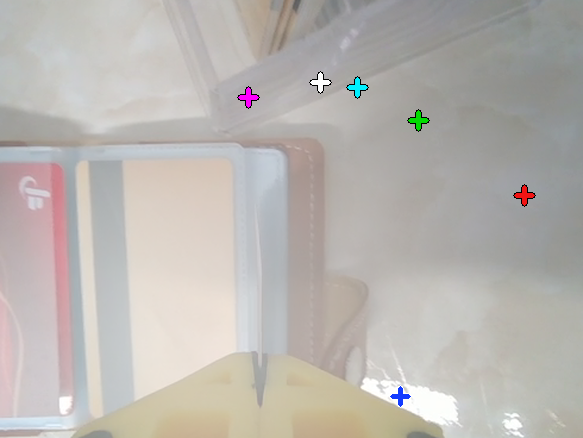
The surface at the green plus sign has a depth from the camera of 0.13 m.
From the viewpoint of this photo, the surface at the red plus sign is 0.13 m away.
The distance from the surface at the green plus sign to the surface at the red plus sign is 0.03 m.
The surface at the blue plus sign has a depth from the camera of 0.15 m.
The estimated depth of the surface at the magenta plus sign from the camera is 0.14 m.
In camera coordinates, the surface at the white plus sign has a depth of 0.13 m.
